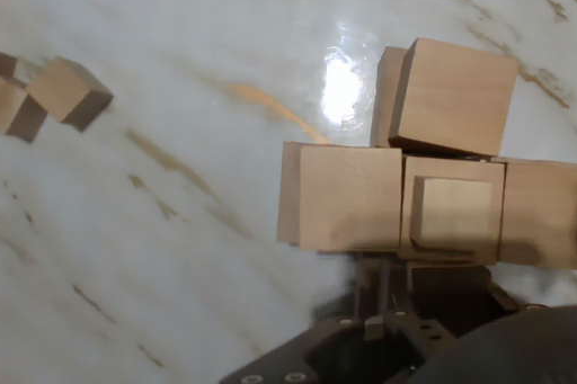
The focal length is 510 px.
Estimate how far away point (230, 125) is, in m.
0.347
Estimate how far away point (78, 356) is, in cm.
34.8
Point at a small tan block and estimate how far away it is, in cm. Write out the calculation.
Position in the image: (67, 90)
Endpoints: (50, 112), (89, 73)
Size in the image = √((89 - 50)² + (112 - 73)²) = 55 px
Real size ≈ 3.4 cm
Depth = focal length · real size / size in the image = 510 · 3.4 / 55 = 31.5 cm
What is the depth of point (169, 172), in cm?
34.6
